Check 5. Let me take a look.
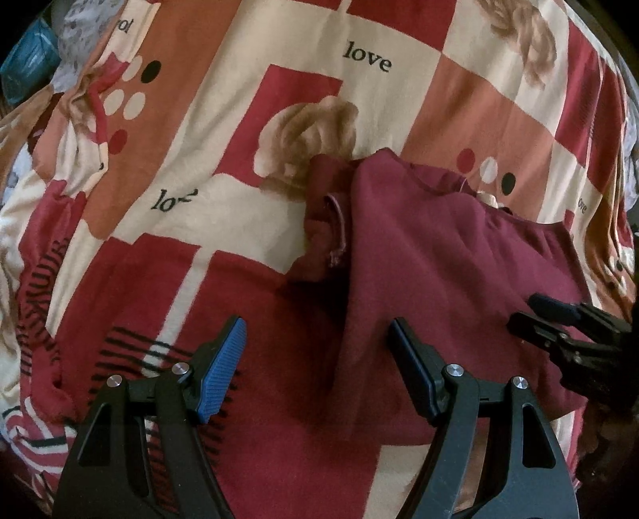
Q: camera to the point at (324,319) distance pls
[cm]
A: 13.6
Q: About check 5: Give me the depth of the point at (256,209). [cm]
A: 19.2
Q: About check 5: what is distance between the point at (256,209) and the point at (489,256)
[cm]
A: 20.3
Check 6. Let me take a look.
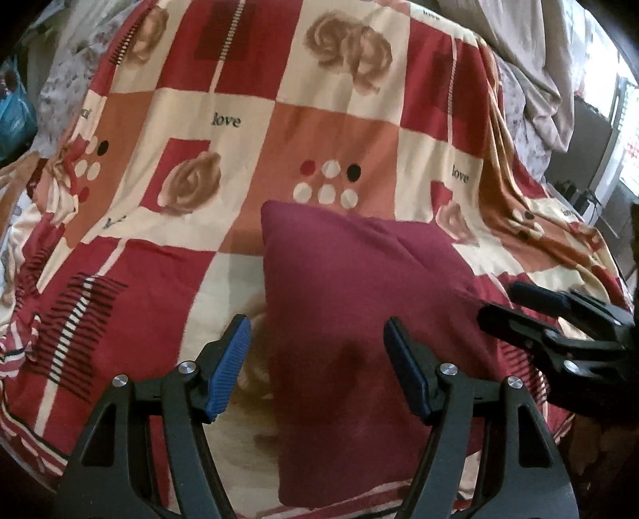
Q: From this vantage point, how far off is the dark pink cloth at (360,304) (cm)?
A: 15.3
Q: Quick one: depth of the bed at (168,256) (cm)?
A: 24.3
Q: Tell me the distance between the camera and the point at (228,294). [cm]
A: 21.7
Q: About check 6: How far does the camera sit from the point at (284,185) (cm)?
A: 39.1
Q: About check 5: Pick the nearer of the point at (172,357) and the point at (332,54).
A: point at (172,357)
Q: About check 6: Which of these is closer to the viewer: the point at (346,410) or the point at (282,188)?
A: point at (346,410)
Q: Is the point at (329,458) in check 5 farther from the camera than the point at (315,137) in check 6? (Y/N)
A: N.
